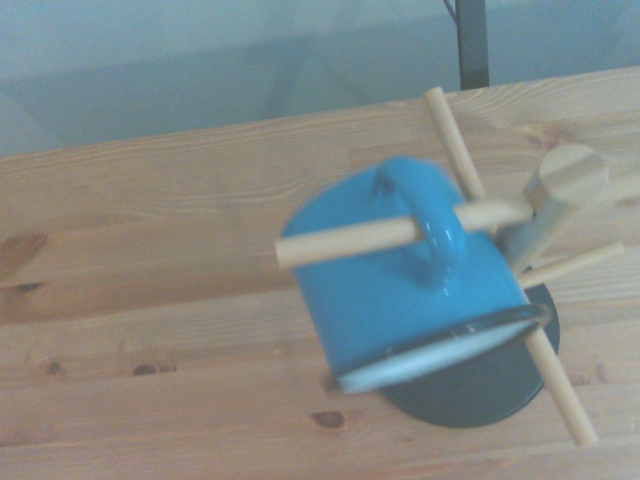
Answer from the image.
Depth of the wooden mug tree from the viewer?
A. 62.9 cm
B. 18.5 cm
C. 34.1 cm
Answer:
B.
